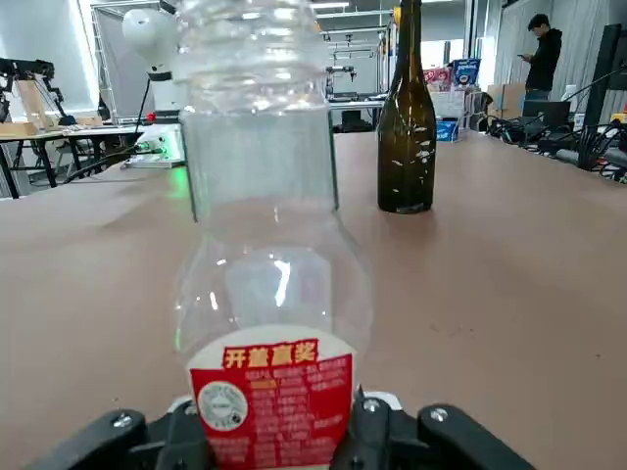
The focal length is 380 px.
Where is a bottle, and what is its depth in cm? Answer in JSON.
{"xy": [406, 131], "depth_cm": 53.6}
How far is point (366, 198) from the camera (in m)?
0.661
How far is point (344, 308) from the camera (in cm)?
9.7
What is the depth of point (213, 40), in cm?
9.1
